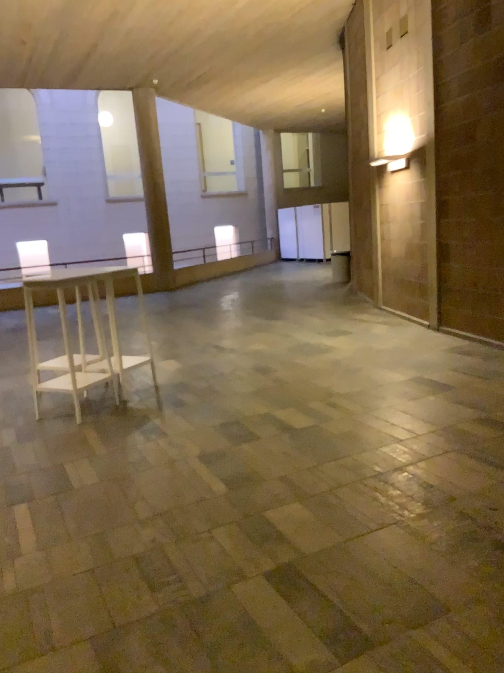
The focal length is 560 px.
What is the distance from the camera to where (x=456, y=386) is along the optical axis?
466 cm

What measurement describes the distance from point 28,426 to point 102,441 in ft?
2.71

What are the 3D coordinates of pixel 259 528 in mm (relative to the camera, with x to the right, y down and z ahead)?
(44, 974, 2752)

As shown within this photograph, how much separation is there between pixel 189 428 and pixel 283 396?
0.94 metres

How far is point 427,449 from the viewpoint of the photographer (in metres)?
3.50

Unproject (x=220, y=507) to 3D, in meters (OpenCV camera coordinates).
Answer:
(-0.16, 0.95, 2.99)

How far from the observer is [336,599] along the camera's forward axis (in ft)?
7.21

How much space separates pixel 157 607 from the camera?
2240 millimetres

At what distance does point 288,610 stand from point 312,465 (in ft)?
4.27

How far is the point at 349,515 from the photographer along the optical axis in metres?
2.82

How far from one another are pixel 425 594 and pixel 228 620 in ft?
2.53

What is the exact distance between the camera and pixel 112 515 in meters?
2.99

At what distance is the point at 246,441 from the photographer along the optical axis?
3869 mm

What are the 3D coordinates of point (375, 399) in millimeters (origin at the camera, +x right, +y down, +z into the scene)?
(996, 563, 4500)

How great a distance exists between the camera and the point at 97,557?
2615 millimetres

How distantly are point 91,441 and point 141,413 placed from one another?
623 mm

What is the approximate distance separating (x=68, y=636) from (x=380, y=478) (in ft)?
5.90

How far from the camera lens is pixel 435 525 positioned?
2662 millimetres
